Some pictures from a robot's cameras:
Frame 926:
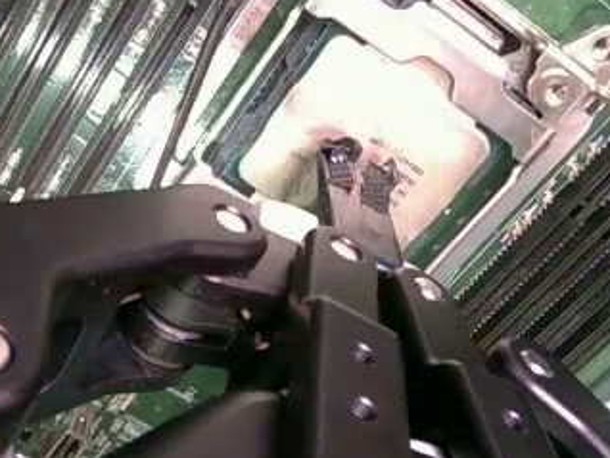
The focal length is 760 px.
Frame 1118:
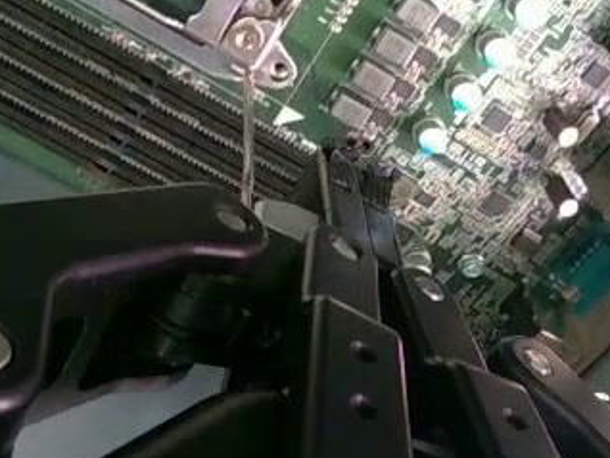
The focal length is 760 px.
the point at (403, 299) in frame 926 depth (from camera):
12.5 cm.
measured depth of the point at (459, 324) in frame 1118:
12.5 cm.
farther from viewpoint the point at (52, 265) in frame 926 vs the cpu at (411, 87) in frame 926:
The cpu at (411, 87) in frame 926.
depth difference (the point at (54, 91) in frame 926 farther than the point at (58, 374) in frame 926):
6.3 cm.
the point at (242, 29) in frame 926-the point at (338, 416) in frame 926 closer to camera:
The point at (338, 416) in frame 926.
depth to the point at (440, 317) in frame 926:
12.4 cm.
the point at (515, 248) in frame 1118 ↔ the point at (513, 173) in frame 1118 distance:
2.5 cm.
